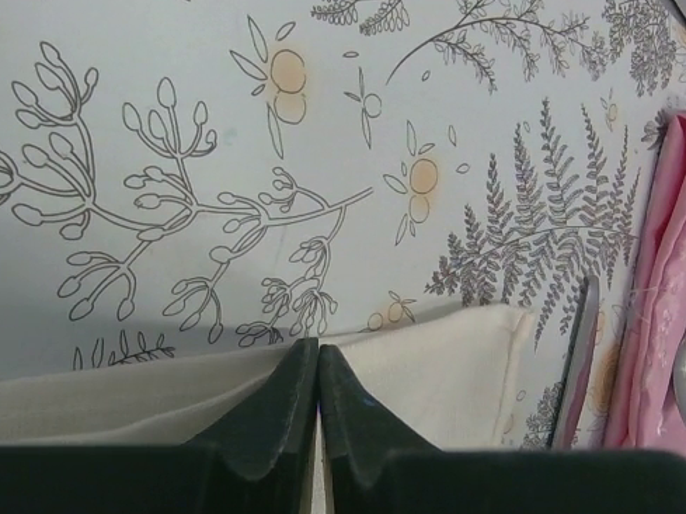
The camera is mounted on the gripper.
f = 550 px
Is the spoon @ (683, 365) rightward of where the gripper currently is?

yes

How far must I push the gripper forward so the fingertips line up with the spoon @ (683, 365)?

0.102 meters

